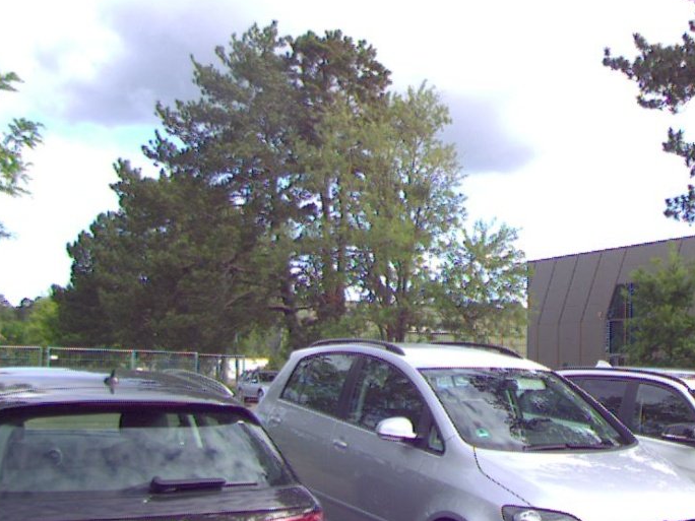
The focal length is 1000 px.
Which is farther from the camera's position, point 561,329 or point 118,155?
point 561,329

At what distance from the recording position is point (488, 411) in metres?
7.32

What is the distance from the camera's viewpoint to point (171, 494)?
3.69 m

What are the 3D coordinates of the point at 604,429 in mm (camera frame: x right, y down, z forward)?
(1735, 1090, 6564)

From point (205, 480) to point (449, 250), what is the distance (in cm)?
4356

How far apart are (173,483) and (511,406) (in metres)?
4.23

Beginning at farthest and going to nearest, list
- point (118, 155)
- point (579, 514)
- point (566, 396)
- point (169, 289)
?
1. point (169, 289)
2. point (118, 155)
3. point (566, 396)
4. point (579, 514)

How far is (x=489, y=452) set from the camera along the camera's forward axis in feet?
18.1

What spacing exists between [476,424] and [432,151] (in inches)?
1556

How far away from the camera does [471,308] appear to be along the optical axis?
45112mm

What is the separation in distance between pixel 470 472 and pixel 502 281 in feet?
138

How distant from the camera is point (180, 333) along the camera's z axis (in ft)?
157

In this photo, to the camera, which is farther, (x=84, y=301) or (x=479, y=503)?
(x=84, y=301)

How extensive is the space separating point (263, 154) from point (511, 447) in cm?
4623

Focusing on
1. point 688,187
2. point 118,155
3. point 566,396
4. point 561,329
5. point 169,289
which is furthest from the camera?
point 561,329

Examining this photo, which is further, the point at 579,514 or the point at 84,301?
the point at 84,301

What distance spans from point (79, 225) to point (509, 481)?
7389cm

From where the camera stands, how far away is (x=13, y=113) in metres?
11.4

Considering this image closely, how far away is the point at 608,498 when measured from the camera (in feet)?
16.7

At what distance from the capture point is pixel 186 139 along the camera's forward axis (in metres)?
52.5

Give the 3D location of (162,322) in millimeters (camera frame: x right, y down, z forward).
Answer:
(-8409, 2779, 46948)

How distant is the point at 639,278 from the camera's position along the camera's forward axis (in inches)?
1922

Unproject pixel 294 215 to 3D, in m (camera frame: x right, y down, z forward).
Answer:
(-2.51, -2.08, 50.17)
